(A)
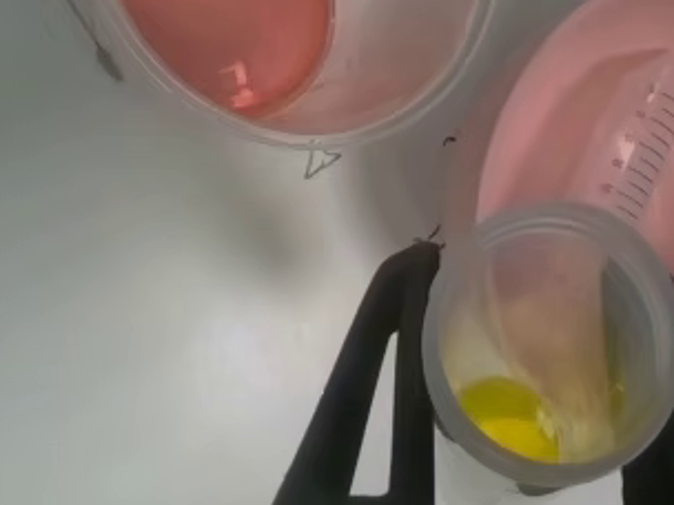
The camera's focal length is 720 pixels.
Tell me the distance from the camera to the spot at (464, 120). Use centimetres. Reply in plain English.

Looks like 26.3 cm.

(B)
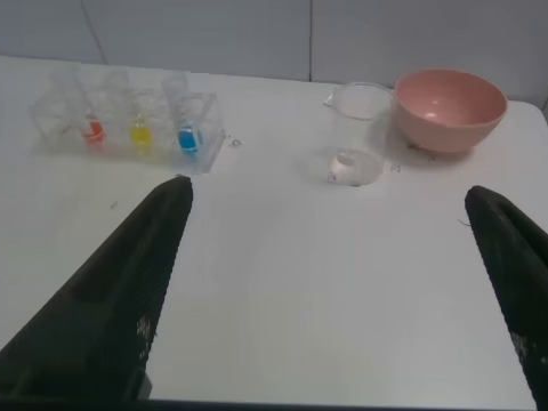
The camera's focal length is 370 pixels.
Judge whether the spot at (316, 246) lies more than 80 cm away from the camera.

no

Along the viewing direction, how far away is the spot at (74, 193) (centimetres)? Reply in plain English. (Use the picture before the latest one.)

About 23.4 cm from the camera.

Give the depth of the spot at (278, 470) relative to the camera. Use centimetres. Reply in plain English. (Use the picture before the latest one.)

About 26.9 cm.

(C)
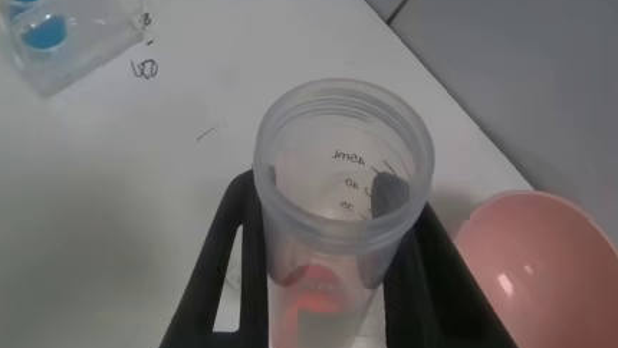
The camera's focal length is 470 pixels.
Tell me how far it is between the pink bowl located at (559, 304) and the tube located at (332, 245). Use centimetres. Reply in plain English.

My estimate is 31.9 cm.

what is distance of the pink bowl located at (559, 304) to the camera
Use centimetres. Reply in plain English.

It's 34.4 cm away.

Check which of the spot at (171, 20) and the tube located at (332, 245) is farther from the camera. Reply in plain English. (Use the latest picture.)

The spot at (171, 20) is more distant.

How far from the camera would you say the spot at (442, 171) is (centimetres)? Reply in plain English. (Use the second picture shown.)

The depth is 49.0 cm.

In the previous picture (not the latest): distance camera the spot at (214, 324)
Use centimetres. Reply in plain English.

Its depth is about 36.8 cm.

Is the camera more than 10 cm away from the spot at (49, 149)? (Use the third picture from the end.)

yes

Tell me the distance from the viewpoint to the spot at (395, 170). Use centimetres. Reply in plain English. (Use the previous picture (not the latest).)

Estimated at 49.7 cm.

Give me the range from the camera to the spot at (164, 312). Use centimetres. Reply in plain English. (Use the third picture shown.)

It's 28.1 cm away.

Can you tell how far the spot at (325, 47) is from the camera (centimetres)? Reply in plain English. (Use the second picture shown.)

I'd estimate 61.1 cm.

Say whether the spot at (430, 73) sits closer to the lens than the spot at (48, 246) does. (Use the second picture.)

no

